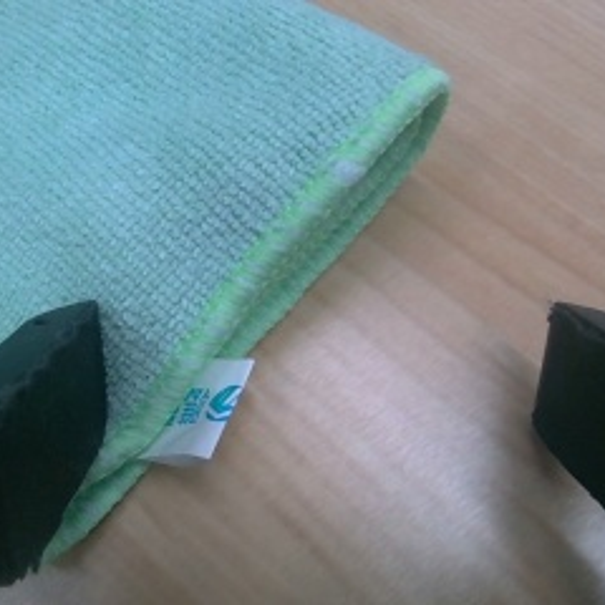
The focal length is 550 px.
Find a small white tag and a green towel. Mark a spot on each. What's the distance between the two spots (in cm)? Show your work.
Small white tag: pixel (187, 442), depth ≈ 8.8 cm
Green towel: pixel (139, 155), depth ≈ 9.5 cm
Difference across the image ≈ 4.9 cm
Depth difference = 9.5 - 8.8 = 0.7 cm
Straight-line distance = √(difference across the image² + depth difference²) = √(4.9² + 0.7²) = 4.9 cm
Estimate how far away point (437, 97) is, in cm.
9.3
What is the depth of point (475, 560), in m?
0.091
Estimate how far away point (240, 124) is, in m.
0.091
